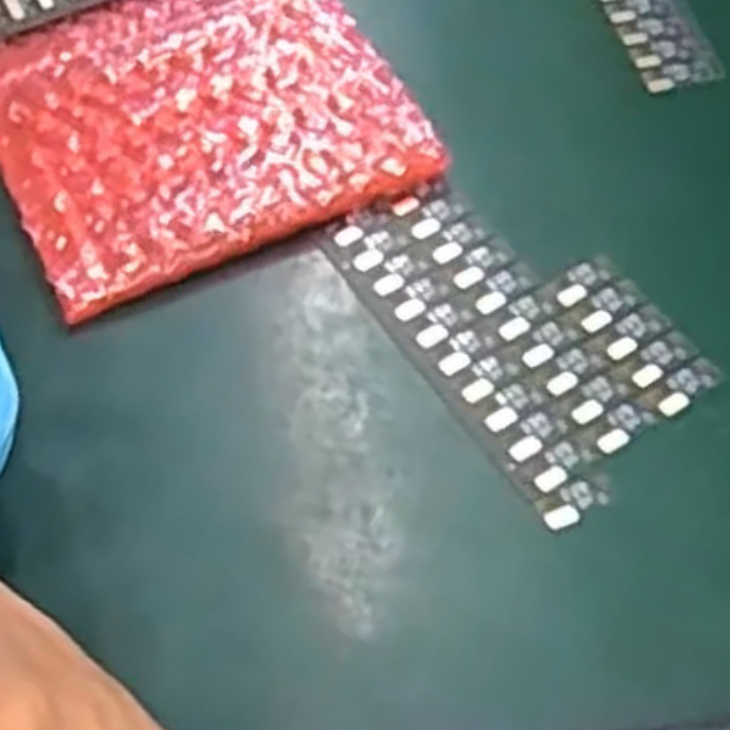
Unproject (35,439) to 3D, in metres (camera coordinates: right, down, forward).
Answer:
(-0.087, 0.020, 0.345)

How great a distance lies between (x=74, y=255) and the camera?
36.4 cm

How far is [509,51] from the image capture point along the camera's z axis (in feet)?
1.401

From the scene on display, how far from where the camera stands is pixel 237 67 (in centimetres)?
40.1

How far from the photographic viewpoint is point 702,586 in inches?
12.95

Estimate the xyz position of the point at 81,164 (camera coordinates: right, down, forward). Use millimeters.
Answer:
(-83, -59, 382)

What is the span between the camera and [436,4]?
0.443 m

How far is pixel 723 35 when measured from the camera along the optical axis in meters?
0.424

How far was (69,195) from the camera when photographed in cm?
37.4

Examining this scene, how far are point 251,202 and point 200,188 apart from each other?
1.5cm

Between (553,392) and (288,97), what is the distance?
11.9 centimetres

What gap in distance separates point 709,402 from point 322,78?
5.75 inches

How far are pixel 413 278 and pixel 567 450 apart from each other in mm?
65

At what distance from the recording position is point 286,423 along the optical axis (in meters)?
0.353

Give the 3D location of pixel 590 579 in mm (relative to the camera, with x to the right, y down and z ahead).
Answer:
(53, 51, 329)

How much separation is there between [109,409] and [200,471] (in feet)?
0.102

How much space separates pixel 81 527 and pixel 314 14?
17.9 centimetres

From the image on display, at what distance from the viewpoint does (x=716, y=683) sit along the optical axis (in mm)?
315
